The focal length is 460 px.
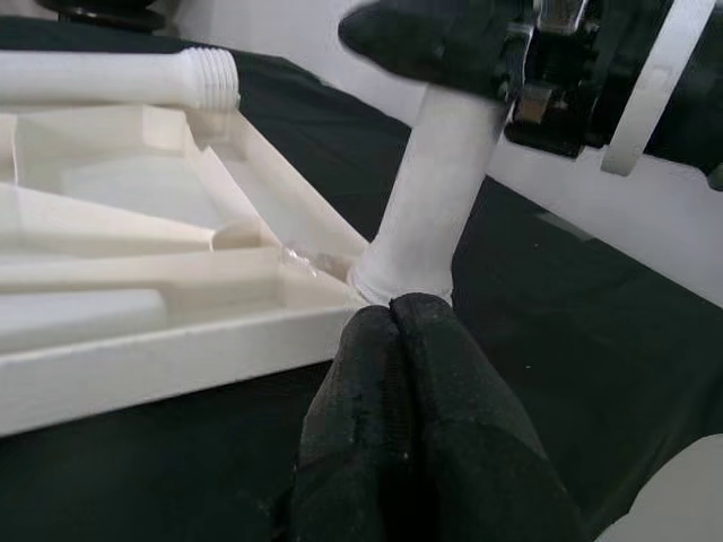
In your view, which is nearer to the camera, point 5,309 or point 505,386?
point 505,386

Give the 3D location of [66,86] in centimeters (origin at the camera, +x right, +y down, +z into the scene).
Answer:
(-22.8, -14.3, 34.8)

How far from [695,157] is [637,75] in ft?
0.120

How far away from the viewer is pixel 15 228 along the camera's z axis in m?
0.236

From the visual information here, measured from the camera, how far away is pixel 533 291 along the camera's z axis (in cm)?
35.3

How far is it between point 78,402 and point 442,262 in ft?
0.547

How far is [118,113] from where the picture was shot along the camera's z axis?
356 millimetres

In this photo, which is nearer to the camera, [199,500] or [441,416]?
[441,416]

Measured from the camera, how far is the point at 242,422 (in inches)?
7.72

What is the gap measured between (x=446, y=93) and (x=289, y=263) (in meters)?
0.121

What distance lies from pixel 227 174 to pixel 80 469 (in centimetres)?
20.8

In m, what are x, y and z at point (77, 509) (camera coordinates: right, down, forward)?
(-0.096, 0.078, 0.152)

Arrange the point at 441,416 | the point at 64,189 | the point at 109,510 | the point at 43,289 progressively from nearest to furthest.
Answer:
the point at 441,416
the point at 109,510
the point at 43,289
the point at 64,189

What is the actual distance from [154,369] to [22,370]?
1.68 inches

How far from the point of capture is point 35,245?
0.786 ft

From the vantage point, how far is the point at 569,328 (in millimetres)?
325

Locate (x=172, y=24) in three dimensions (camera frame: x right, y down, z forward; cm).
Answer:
(-44.4, -57.5, 104.8)

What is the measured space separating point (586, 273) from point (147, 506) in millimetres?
382

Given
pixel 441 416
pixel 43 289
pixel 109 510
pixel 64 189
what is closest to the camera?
pixel 441 416

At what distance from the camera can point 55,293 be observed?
0.664 feet

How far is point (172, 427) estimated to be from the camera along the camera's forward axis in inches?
7.32

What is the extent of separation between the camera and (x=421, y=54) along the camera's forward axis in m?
0.165

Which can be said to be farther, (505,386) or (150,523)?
(150,523)
